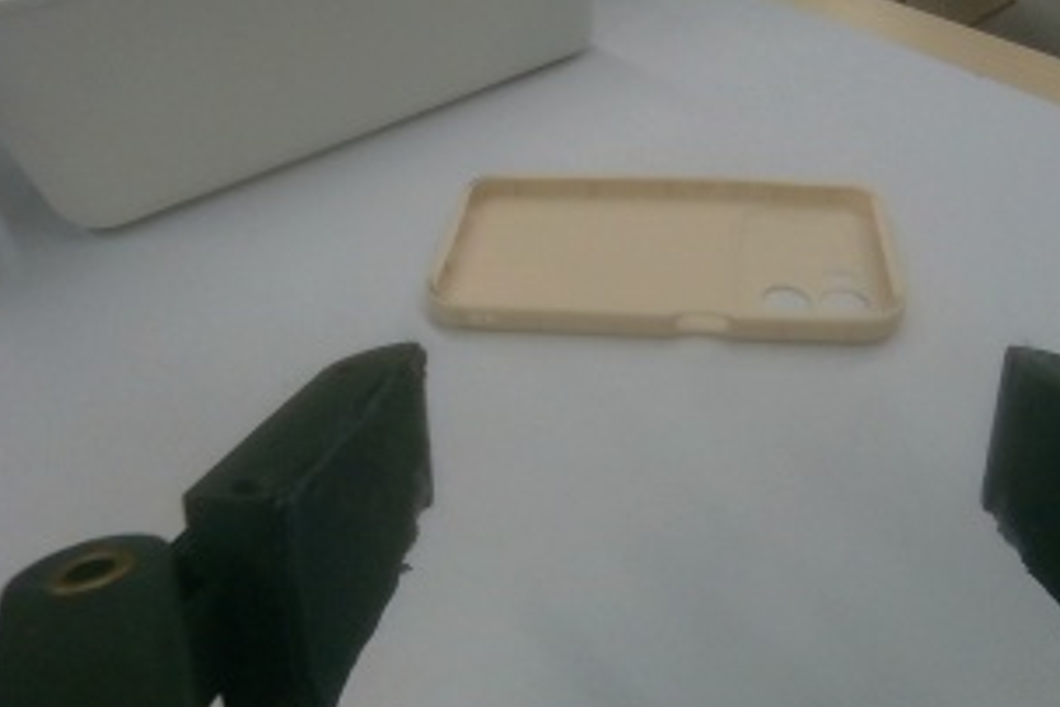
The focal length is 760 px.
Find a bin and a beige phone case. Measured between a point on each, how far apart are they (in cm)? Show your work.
Bin: at (250, 36), depth ~ 29.4 cm
Beige phone case: at (631, 260), depth ~ 29.1 cm
Difference across the image ~ 17.3 cm
Depth difference = 29.4 - 29.1 = 0.3 cm
Total distance = sqrt(difference across the image**2 + depth difference**2) = sqrt(17.3**2 + 0.3**2) = 17.3 cm
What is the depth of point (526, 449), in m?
0.232
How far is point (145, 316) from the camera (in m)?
0.274
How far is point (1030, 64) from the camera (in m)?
0.443
